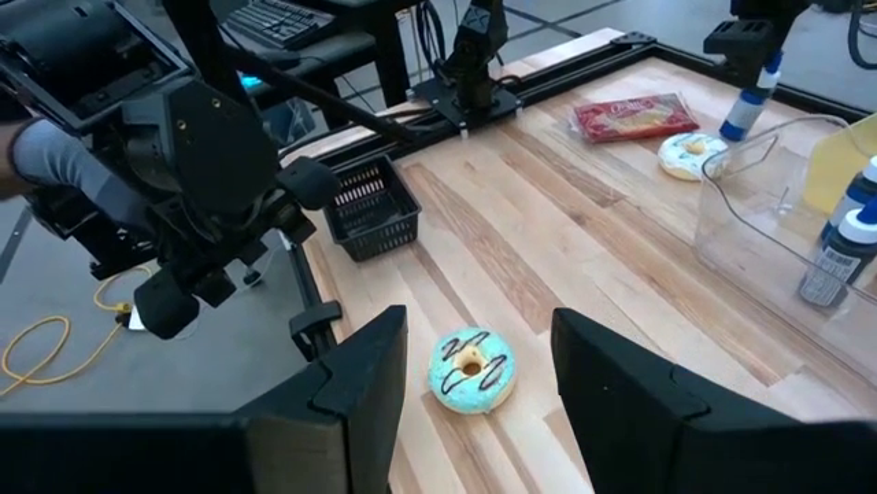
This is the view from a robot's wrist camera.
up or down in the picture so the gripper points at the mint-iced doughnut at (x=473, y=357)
down
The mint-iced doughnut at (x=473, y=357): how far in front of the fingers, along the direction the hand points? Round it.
26 cm
